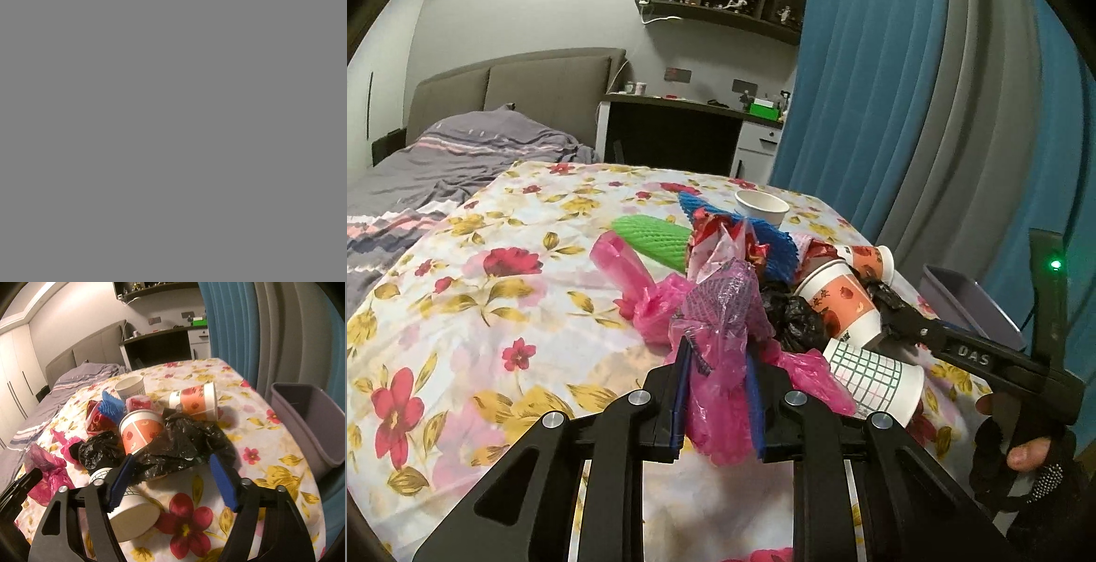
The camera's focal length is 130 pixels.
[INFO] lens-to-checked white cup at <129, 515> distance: 3.6 inches
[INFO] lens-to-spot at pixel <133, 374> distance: 22.5 inches
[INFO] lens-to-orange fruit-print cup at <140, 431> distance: 6.5 inches
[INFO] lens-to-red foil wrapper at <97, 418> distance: 8.2 inches
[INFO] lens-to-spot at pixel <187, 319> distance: 55.1 inches
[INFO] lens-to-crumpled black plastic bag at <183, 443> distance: 5.2 inches
